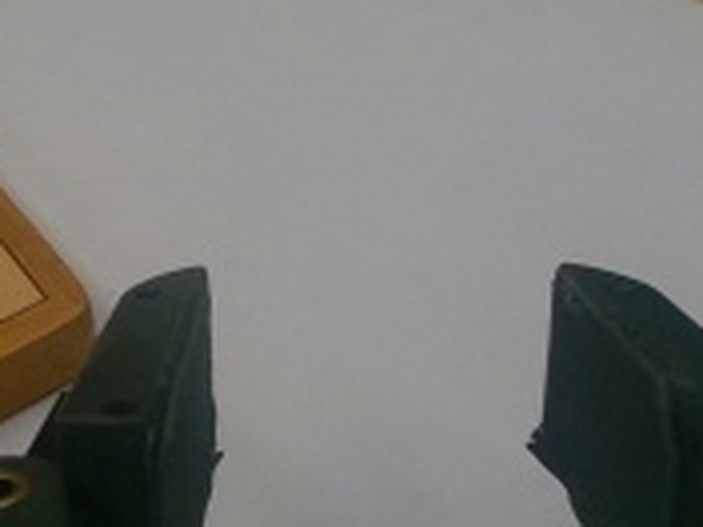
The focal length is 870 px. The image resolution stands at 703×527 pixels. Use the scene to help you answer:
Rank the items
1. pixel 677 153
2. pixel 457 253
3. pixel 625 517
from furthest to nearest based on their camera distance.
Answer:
pixel 677 153 > pixel 457 253 > pixel 625 517

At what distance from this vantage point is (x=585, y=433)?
0.092 meters

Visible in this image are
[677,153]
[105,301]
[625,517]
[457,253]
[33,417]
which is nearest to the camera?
[625,517]

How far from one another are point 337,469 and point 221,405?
1.21 inches

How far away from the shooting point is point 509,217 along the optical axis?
25.3 centimetres

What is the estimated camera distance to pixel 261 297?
0.223m

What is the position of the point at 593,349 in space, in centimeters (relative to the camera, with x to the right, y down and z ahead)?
(2.4, 0.9, 9.0)

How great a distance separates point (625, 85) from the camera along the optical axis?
12.11 inches

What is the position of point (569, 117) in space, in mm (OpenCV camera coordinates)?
(71, -48, 291)

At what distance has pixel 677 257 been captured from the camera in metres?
0.248

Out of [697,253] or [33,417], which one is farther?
[697,253]

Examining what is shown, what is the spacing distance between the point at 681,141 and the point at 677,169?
0.050 ft

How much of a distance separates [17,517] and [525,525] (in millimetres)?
142

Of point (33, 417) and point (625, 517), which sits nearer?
point (625, 517)

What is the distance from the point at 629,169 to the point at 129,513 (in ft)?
0.765

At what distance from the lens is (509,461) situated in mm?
196

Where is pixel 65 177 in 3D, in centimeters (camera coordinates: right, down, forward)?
(-8.3, -2.5, 24.8)

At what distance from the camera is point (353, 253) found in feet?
0.777

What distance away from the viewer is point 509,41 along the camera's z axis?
321 millimetres

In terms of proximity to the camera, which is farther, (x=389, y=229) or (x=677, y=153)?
(x=677, y=153)

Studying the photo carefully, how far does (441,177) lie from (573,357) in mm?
172

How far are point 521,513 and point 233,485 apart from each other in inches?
2.43

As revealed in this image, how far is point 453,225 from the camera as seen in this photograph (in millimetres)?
248
